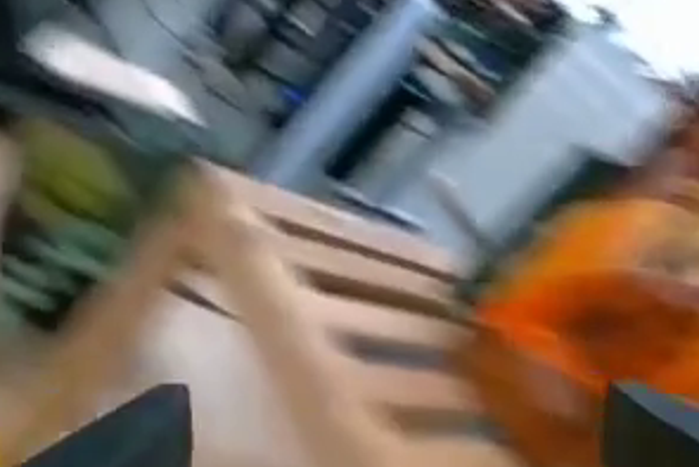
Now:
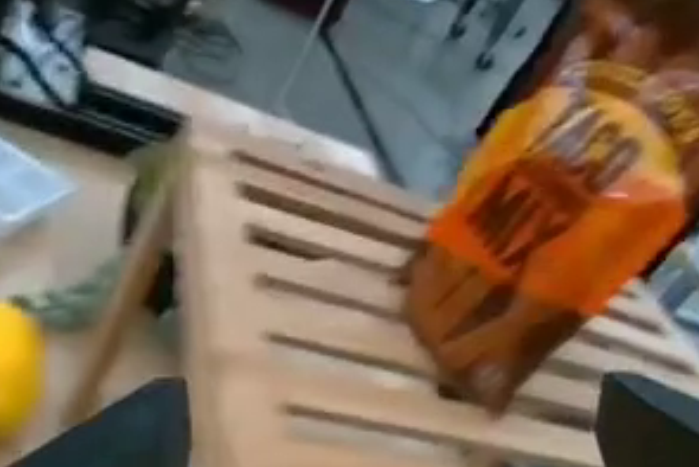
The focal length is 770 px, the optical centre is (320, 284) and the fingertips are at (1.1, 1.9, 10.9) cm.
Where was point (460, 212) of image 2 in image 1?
[543, 314]
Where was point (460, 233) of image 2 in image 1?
[546, 336]
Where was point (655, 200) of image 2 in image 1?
out of view
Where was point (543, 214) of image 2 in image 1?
[648, 333]
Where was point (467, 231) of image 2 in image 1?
[554, 334]
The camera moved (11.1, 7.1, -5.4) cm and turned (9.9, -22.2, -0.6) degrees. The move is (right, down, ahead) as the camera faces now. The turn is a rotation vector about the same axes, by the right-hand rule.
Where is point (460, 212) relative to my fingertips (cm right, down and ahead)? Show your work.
In image 1: (543, 314)
Lens distortion: small
Without the rotation = (543, 314) rotated by (-9.9, 22.2, 0.6) degrees = (941, 479)
Shift in x = 941 − 460 = 481 px
Pixels from centre = 941 − 320 = 621 px
Depth = (focal length × move right − pixels from centre × move ahead) ÷ shift = (770 × 11.1 − 621 × (-5.4)) ÷ 481 = (8547 − (-3353.4)) ÷ 481 = 11900.4 ÷ 481 = 24.7 cm
Right of the camera = (x − centre x) × depth ÷ focal length = (460 − 320) × 24.7 ÷ 770 = 4.5 cm
Down from the camera = (y − centre y) × depth ÷ focal length = (212 − 284) × 24.7 ÷ 770 = -2.3 cm
Offset = (right, down, depth) − fingertips = (4.5, -2.3, 24.7) − (1.1, 1.9, 10.9) = (3.4, -4.2, 13.8) cm
If I closed now, would that point be between the fingertips? no
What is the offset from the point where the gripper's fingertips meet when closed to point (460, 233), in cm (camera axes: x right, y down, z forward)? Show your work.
In image 1: (546, 336)
Lens distortion: small
Without the rotation = (546, 336) rotated by (-9.9, 22.2, 0.6) degrees = (948, 508)
Shift in x = 948 − 460 = 488 px
Pixels from centre = 948 − 320 = 628 px
Depth = (focal length × move right − pixels from centre × move ahead) ÷ shift = (770 × 11.1 − 628 × (-5.4)) ÷ 488 = (8547 − (-3391.2)) ÷ 488 = 11938.2 ÷ 488 = 24.5 cm
Right of the camera = (x − centre x) × depth ÷ focal length = (460 − 320) × 24.5 ÷ 770 = 4.5 cm
Down from the camera = (y − centre y) × depth ÷ focal length = (233 − 284) × 24.5 ÷ 770 = -1.6 cm
Offset = (right, down, depth) − fingertips = (4.5, -1.6, 24.5) − (1.1, 1.9, 10.9) = (3.4, -3.5, 13.6) cm
If I closed now, would that point be between the fingertips? no
